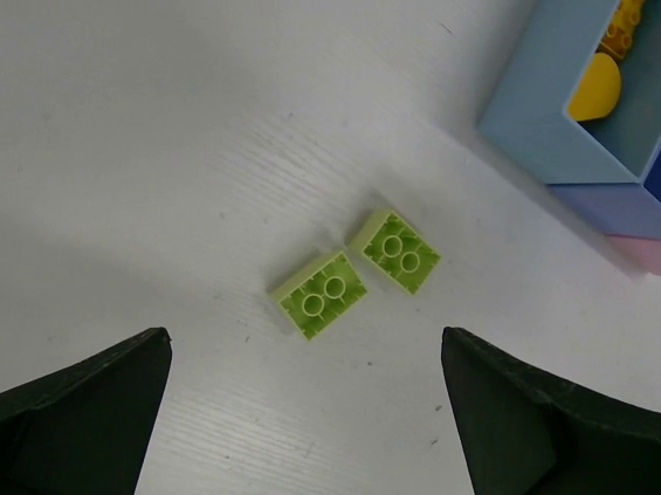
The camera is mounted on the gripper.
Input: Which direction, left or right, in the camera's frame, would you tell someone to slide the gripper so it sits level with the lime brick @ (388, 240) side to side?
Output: right
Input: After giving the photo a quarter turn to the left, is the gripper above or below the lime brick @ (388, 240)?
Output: below
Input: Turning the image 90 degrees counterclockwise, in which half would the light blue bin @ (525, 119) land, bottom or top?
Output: top
